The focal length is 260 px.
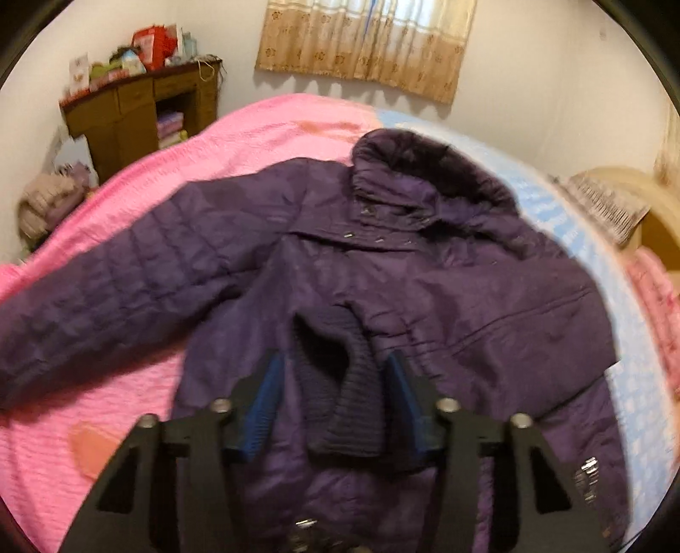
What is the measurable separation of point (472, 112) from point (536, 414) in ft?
6.795

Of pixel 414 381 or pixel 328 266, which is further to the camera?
pixel 328 266

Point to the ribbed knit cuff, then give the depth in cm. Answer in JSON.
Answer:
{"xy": [355, 409], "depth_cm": 10.2}

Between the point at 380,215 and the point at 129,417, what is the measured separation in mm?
240

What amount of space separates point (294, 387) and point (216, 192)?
0.157 m

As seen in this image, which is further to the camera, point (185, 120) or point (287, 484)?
point (185, 120)

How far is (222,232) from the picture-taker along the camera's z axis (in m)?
0.154

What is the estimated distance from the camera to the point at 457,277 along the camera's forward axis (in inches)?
6.85

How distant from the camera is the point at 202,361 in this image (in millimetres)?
113

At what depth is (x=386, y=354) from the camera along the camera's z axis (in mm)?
114

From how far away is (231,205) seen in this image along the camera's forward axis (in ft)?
0.575

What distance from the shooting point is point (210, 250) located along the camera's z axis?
0.143 m

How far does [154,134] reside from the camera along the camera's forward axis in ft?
3.208

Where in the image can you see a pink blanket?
(106, 425)

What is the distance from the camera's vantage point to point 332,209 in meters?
0.206

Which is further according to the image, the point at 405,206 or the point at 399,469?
the point at 405,206

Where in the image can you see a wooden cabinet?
(123, 123)

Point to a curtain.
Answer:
[365, 43]

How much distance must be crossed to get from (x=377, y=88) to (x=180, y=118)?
4.443 ft

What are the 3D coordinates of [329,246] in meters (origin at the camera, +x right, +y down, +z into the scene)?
(-0.002, -0.031, 0.179)

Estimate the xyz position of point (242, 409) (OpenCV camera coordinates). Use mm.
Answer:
(-29, 39, 75)

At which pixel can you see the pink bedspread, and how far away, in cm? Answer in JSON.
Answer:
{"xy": [263, 140], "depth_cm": 34.2}

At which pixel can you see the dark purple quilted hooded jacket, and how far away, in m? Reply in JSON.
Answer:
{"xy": [425, 289], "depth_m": 0.160}
